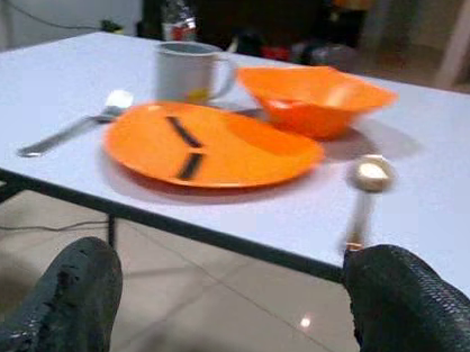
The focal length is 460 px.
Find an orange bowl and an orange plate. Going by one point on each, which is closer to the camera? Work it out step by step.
Orange bowl: at (335, 96), depth: about 59.5 cm
Orange plate: at (181, 144), depth: about 49.5 cm
Compare the depths: 49.5 < 59.5
Closer to the camera: orange plate
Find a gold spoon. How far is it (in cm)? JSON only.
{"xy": [371, 176], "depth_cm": 43.5}
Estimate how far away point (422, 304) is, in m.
0.07
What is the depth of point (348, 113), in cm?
50.1
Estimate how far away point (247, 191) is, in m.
0.42
